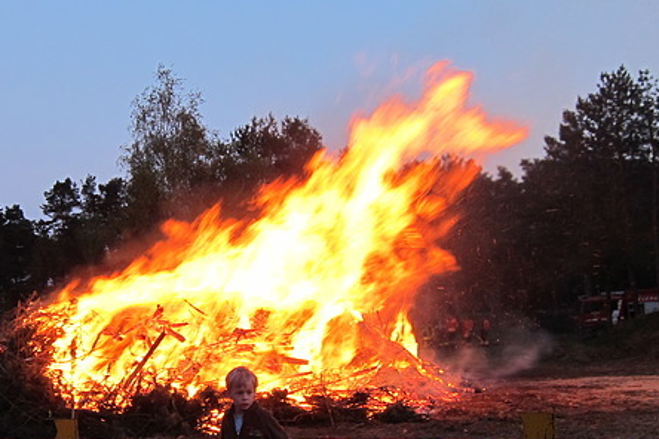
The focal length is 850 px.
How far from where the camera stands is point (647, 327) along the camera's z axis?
133ft

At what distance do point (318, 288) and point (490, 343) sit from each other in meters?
26.4

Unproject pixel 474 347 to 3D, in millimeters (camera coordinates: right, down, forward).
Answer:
(6638, 5972, 40217)

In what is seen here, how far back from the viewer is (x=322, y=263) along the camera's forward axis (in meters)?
19.6

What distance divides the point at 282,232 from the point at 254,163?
2408cm

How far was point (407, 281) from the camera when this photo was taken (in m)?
21.4

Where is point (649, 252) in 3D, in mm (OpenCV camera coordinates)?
(21362, 2349, 60258)

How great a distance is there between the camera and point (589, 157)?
2571 inches

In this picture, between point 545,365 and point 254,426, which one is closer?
point 254,426

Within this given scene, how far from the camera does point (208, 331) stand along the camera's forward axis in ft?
59.1

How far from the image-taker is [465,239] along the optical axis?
146 ft

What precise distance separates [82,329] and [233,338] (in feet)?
10.8

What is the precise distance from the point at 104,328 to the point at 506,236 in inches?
1399

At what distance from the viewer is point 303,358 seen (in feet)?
61.3

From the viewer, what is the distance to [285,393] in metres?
16.8

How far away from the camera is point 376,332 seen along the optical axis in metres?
19.9

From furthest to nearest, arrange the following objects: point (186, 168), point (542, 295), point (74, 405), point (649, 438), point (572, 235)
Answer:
point (542, 295), point (572, 235), point (186, 168), point (74, 405), point (649, 438)

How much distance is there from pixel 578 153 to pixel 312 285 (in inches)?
1985

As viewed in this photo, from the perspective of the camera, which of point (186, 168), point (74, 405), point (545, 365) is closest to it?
point (74, 405)

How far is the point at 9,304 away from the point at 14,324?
42.5m

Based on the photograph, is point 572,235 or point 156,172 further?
point 572,235

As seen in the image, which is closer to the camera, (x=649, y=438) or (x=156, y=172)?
(x=649, y=438)

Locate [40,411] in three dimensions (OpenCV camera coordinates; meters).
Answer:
(-5.54, 3.69, 15.76)
